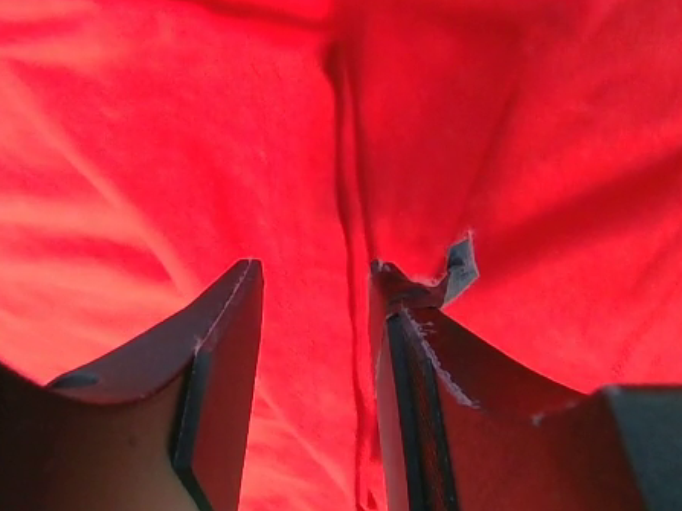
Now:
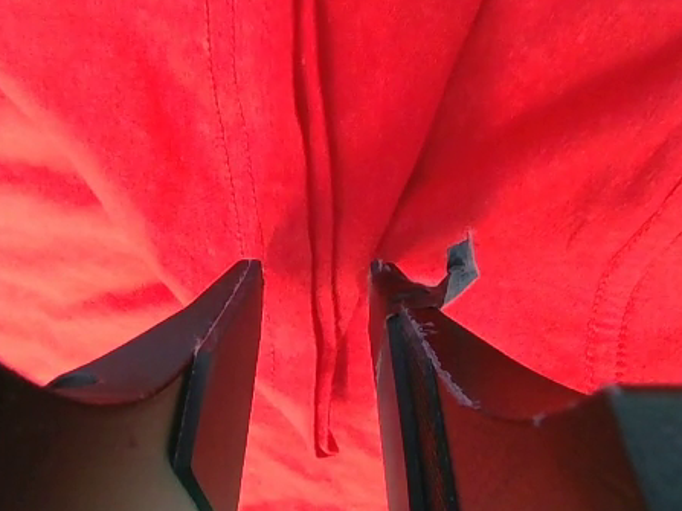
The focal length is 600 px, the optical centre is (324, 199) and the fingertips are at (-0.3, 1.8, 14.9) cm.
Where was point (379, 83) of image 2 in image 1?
[409, 191]
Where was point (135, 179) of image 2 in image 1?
[201, 260]
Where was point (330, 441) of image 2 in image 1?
[369, 499]
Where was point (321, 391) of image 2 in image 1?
[361, 453]
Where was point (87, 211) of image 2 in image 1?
[159, 283]
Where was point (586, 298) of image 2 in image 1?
[601, 377]
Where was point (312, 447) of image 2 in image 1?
[353, 504]
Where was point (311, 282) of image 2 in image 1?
[352, 353]
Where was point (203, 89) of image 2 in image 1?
[261, 190]
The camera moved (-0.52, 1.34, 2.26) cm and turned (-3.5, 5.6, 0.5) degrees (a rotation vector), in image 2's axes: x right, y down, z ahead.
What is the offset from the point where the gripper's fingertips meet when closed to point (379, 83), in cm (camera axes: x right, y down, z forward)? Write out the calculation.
Match in image 1: (409, 191)
Lens distortion: small
Corrected for the turn = (409, 191) rotated by (3.5, -5.6, -0.5) degrees = (350, 154)
Shift in y = 154 - 83 = 71 px
Pixels from centre = 154 - 199 = -45 px
Depth = (focal length * move down - pixels from centre * move ahead) / shift = (600 * 1.34 - (-45) * 2.26) / 71 = (804 - (-101.7)) / 71 = 905.7 / 71 = 12.8 cm
Right of the camera = (x - centre x) * depth / focal length = (379 - 324) * 12.8 / 600 = 1.2 cm
Down from the camera = (y - centre y) * depth / focal length = (83 - 199) * 12.8 / 600 = -2.5 cm
Offset = (right, down, depth) - fingertips = (1.2, -2.5, 12.8) - (-0.3, 1.8, 14.9) = (1.5, -4.3, -2.1) cm
If I closed now, would that point be between the fingertips? no
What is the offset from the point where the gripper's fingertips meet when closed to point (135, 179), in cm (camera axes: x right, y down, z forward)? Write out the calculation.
Match in image 1: (201, 260)
Lens distortion: small
Corrected for the turn = (201, 260) rotated by (3.5, -5.6, -0.5) degrees = (140, 226)
Shift in y = 226 - 179 = 47 px
Pixels from centre = 226 - 199 = 27 px
Depth = (focal length * move down - pixels from centre * move ahead) / shift = (600 * 1.34 - 27 * 2.26) / 47 = (804 - 61.02) / 47 = 742.98 / 47 = 15.8 cm
Right of the camera = (x - centre x) * depth / focal length = (135 - 324) * 15.8 / 600 = -5.0 cm
Down from the camera = (y - centre y) * depth / focal length = (179 - 199) * 15.8 / 600 = -0.5 cm
Offset = (right, down, depth) - fingertips = (-5.0, -0.5, 15.8) - (-0.3, 1.8, 14.9) = (-4.7, -2.3, 0.9) cm
If I closed now, would that point be between the fingertips? no
